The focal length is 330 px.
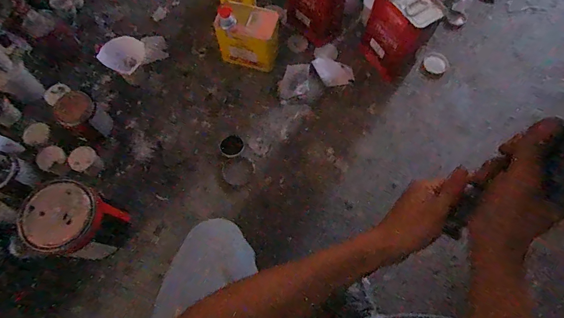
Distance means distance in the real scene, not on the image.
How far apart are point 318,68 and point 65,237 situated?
80.4 centimetres

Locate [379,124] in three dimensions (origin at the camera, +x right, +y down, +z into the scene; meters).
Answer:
(0.291, -0.103, 0.987)

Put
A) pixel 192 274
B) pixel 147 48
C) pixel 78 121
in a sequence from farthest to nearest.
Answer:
pixel 147 48
pixel 78 121
pixel 192 274

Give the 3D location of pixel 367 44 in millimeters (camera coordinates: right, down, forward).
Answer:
(265, -351, 1022)

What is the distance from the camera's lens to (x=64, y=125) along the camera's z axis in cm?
84.0

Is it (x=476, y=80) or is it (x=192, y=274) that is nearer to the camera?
(x=192, y=274)

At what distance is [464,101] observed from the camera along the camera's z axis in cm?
101.0

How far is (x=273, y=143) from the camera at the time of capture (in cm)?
96.8

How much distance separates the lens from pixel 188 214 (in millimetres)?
895

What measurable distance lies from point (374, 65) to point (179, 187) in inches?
26.80

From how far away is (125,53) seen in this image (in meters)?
0.934

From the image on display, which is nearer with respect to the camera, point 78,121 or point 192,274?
point 192,274

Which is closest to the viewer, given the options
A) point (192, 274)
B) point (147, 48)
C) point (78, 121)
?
point (192, 274)

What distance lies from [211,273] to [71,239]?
329 mm

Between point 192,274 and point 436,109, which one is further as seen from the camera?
point 436,109

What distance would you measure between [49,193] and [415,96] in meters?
0.995

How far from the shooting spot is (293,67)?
103.4 cm

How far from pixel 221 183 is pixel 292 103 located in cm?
32.1

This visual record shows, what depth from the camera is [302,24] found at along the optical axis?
41.86 inches

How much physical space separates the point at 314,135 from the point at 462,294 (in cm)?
64.4

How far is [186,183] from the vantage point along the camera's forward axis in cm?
92.3

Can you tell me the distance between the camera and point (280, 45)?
1.046 metres

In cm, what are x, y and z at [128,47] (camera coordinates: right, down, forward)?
(-43.5, -31.6, 93.7)
